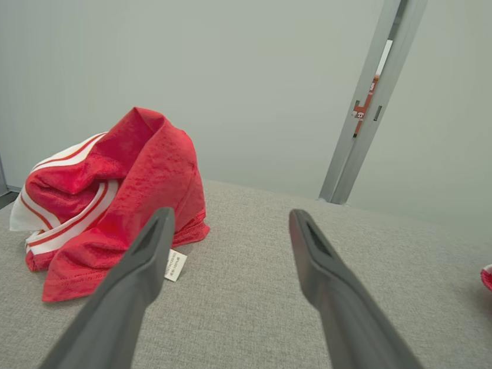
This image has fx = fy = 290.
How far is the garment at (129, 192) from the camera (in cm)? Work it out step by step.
True span ≈ 16.4 cm
Opposite edges: (26, 242), (196, 160)
Span in pixels = sqrt((196 - 26)^2 + (242 - 160)^2) = 189 px
Distance = focal length * true span / span in pixels = 290 * 16.4 / 189 = 25.2 cm
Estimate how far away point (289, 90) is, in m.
0.67
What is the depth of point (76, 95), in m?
0.74
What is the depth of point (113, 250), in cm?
24.9
